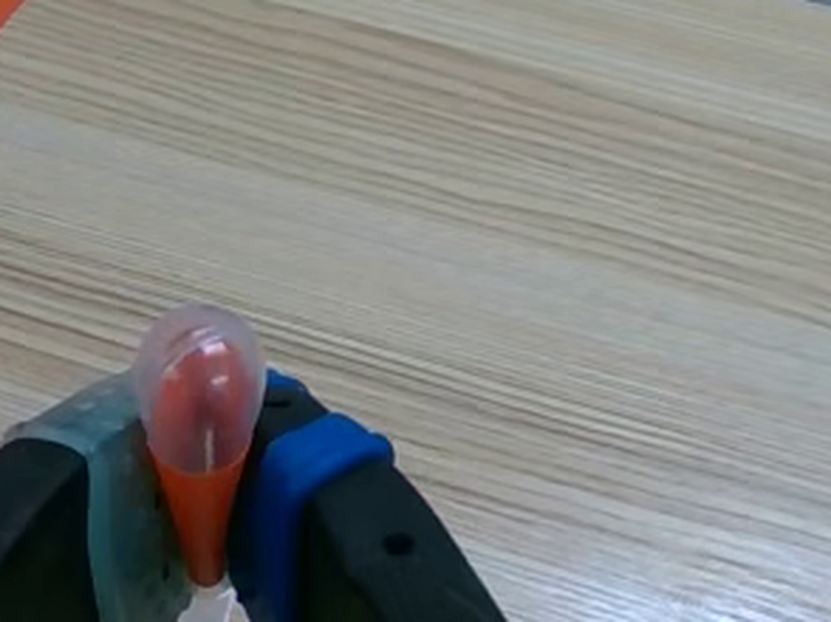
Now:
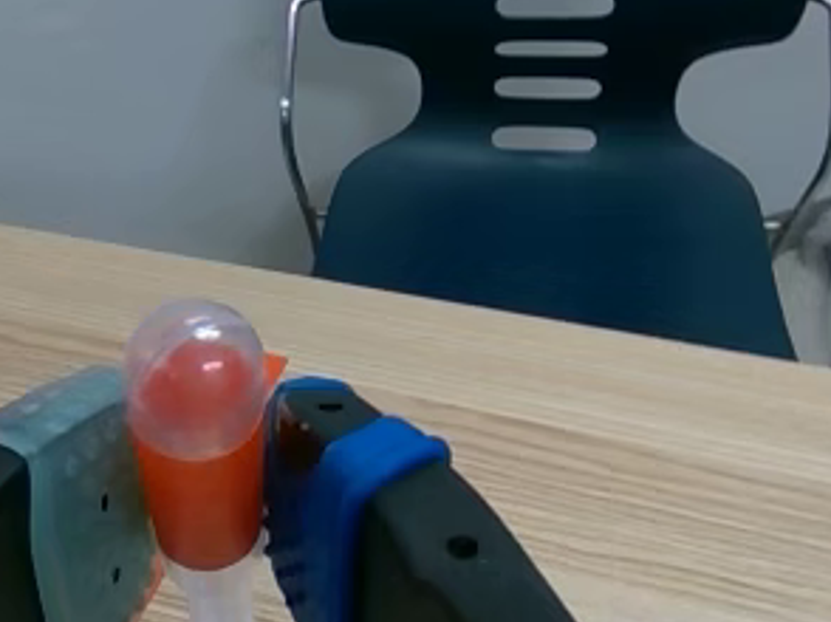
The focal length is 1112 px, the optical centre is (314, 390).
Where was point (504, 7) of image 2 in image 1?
out of view
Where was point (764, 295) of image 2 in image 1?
hidden
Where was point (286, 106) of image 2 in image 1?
out of view
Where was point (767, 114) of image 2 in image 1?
out of view
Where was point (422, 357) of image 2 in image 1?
out of view
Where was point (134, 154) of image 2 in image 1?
out of view
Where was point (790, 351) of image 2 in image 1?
hidden
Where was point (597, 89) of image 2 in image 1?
out of view
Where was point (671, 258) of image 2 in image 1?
out of view
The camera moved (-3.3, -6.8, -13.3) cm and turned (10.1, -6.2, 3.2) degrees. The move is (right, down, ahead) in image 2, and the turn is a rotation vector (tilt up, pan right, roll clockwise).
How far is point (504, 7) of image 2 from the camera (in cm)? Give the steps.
In image 1: out of view, so can't triangulate
Estimated depth ≈ 106.7 cm
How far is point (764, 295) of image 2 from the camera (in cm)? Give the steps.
In image 1: hidden, so can't triangulate
Estimated depth ≈ 101.1 cm
